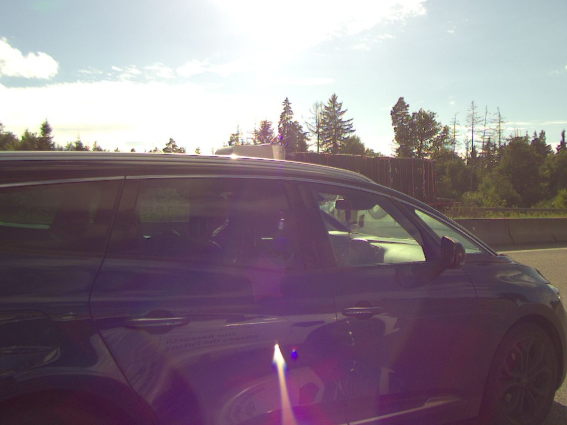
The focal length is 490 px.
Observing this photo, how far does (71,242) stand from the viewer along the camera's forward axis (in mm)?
1901

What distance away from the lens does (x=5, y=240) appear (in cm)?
262

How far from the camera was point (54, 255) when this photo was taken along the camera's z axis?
1.85 metres

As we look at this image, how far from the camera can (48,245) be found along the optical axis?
1837mm

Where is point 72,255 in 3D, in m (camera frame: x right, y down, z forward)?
(-0.77, 0.15, 1.80)

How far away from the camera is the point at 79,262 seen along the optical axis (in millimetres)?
1785

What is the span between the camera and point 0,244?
8.54 feet

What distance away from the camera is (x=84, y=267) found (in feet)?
5.95

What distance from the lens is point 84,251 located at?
6.09ft

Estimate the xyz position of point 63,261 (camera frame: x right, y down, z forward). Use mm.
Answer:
(-811, 172, 1812)

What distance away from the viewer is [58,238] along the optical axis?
190 centimetres
